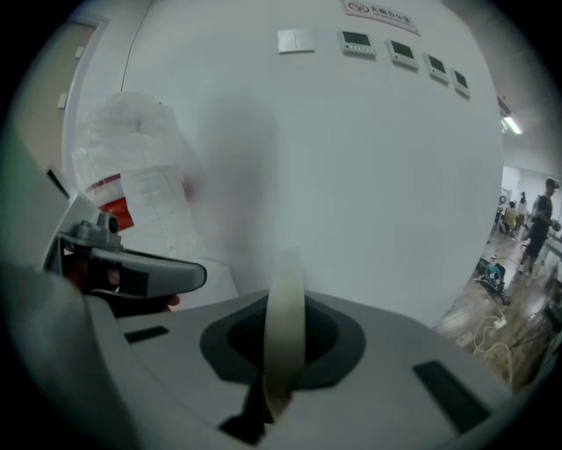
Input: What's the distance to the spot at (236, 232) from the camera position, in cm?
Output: The camera sees the spot at (236, 232) at a depth of 36.4 cm.
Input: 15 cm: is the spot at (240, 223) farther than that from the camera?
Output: yes
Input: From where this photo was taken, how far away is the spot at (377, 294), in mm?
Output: From where the picture was taken, the spot at (377, 294) is about 389 mm away.
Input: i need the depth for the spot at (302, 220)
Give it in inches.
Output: In camera coordinates, the spot at (302, 220) has a depth of 12.8 in.
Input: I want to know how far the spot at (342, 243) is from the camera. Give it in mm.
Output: Looking through the camera, the spot at (342, 243) is about 334 mm away.
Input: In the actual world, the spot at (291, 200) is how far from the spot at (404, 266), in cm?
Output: The distance from the spot at (291, 200) to the spot at (404, 266) is 42.4 cm.
